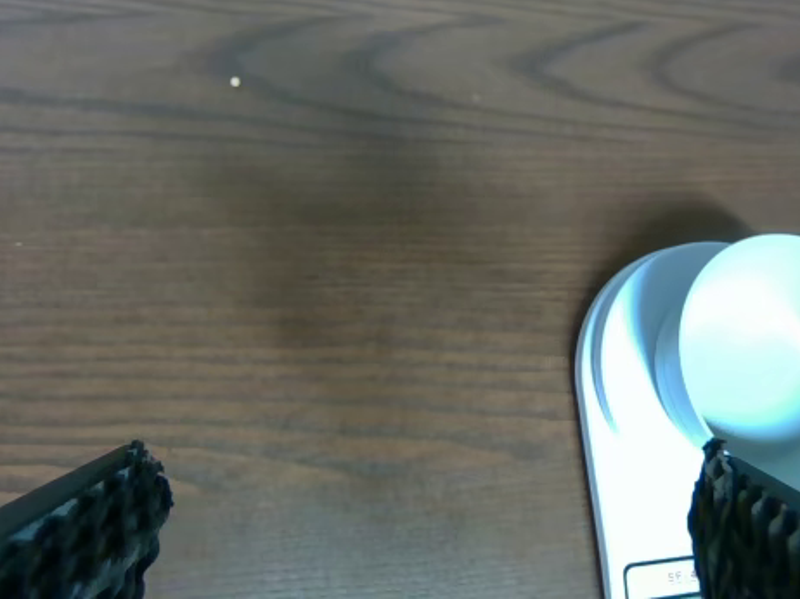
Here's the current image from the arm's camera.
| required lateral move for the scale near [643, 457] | Right |
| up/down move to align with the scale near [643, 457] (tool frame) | 12.7cm down |
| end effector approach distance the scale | 14.4cm |
